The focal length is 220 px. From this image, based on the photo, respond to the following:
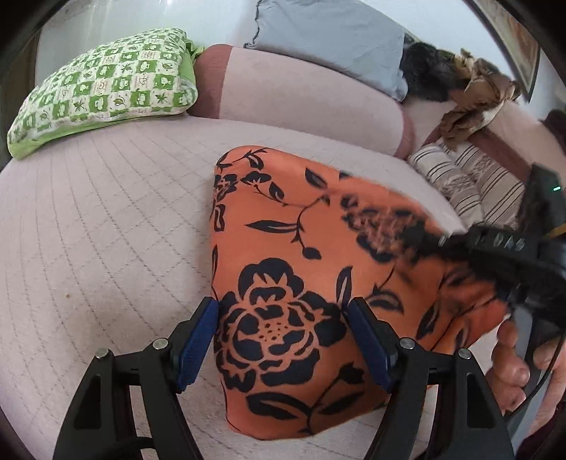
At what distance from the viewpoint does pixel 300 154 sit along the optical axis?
413 millimetres

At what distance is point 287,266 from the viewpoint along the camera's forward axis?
5.25 inches

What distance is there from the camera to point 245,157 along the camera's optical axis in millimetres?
230

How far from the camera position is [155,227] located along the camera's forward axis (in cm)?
20.1

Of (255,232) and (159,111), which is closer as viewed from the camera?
(255,232)

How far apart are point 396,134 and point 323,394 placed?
2.685 ft

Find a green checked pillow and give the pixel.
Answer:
(103, 88)

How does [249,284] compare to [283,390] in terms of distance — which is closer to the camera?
[283,390]

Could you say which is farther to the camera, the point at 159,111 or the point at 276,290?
the point at 159,111

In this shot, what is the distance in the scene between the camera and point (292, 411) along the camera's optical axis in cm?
8.3

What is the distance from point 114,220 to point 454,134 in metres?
1.002

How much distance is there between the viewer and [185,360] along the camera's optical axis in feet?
0.225

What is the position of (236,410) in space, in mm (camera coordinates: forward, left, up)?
(85, 23, -85)

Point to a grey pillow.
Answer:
(329, 39)

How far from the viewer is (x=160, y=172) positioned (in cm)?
26.2

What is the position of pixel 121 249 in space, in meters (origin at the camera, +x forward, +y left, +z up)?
(0.170, 0.157, -0.006)

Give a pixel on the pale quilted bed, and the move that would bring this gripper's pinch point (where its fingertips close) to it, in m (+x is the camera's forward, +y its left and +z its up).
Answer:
(106, 230), offset (0.044, 0.186, 0.049)

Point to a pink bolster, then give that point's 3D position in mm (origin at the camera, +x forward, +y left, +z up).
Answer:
(301, 92), at (496, -53, 420)

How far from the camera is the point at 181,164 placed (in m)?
0.287

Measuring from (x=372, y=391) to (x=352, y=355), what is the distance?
25mm

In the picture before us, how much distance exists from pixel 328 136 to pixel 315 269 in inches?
22.96
